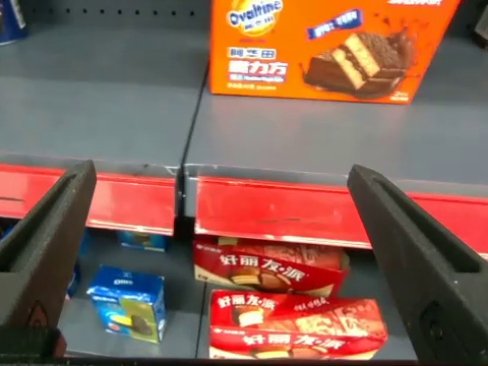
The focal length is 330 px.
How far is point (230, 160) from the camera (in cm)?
20.3
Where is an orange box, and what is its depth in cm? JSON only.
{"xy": [300, 49], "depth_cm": 23.5}
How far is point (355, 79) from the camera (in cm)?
24.4
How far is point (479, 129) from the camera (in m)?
0.23
